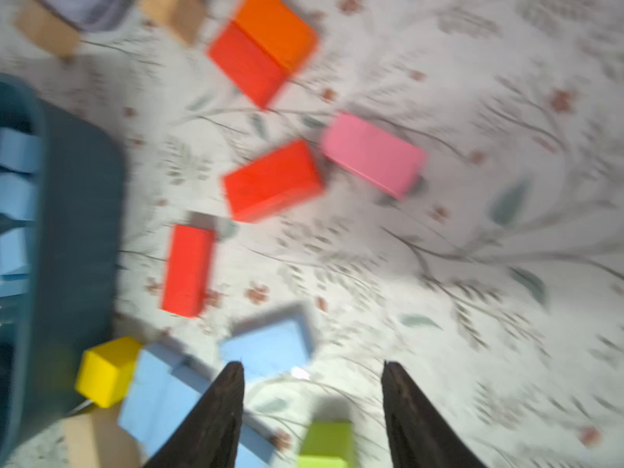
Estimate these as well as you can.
Measured from the camera, the farther of the surface at (25, 447) and the surface at (330, 349) is the surface at (25, 447).
Taking depth into account, the surface at (25, 447) and the surface at (585, 358) are 44.7 cm apart.
From the lens, the surface at (354, 119) is about 16.2 cm away.
